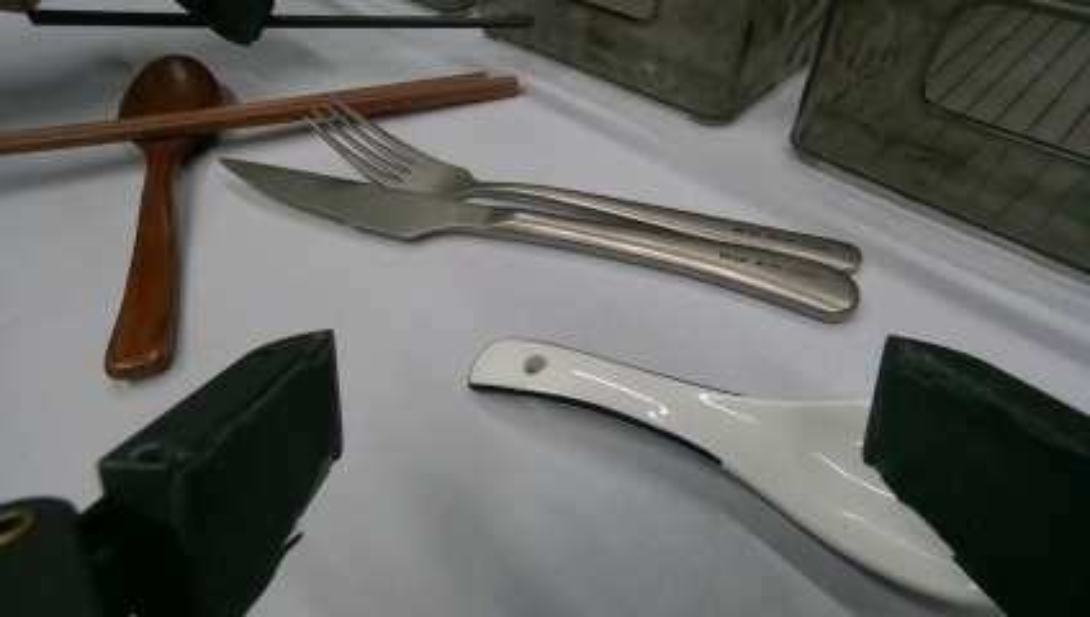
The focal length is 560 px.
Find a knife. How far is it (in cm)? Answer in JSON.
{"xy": [787, 281], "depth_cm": 16.0}
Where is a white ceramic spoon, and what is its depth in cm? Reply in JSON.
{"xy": [785, 443], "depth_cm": 13.0}
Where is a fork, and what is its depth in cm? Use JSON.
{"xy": [379, 155], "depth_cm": 21.9}
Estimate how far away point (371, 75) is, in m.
0.27
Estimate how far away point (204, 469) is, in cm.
5.6
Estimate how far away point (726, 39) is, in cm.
19.5
